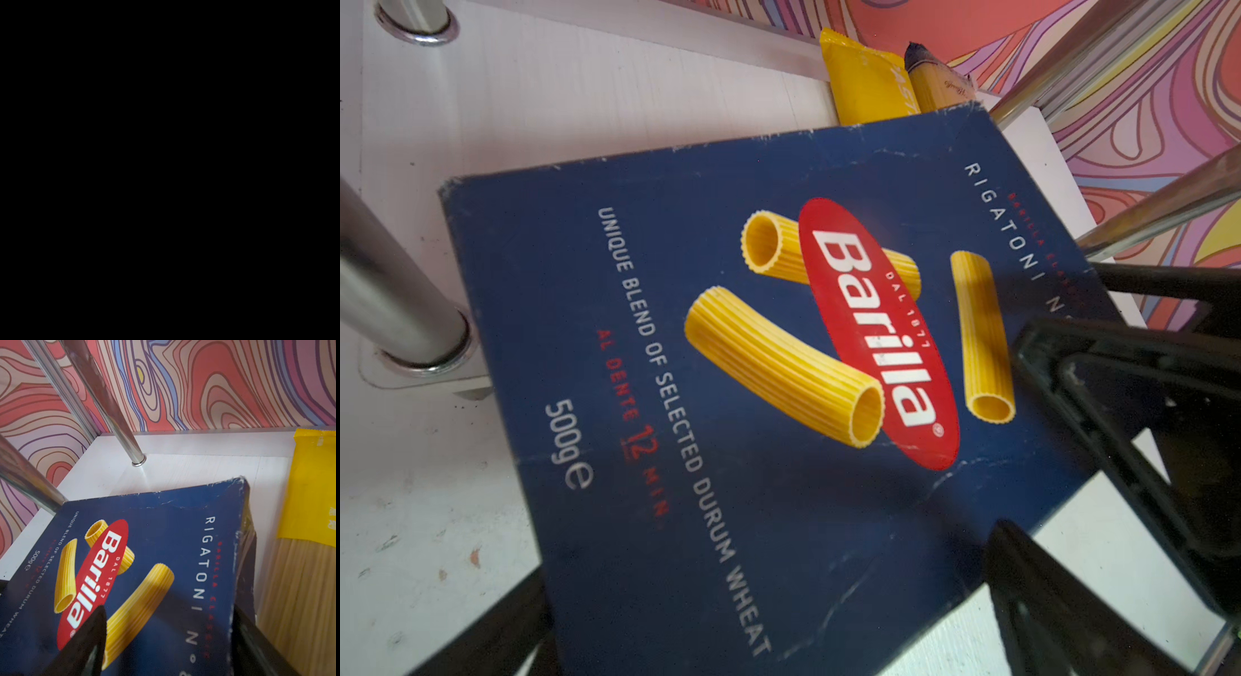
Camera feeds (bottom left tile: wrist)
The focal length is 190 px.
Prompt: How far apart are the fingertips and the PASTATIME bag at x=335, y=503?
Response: roughly 0.191 m

